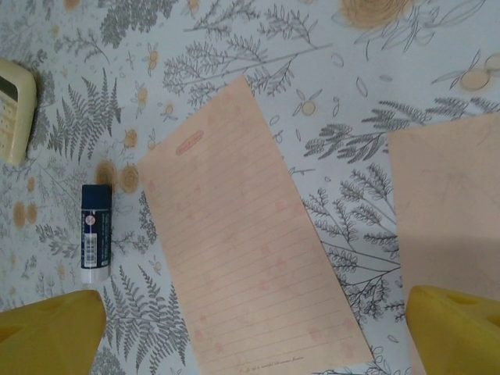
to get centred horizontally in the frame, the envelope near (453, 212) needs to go left.
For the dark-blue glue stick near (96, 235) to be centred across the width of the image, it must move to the right.
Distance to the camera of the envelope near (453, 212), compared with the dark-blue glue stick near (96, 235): closer.
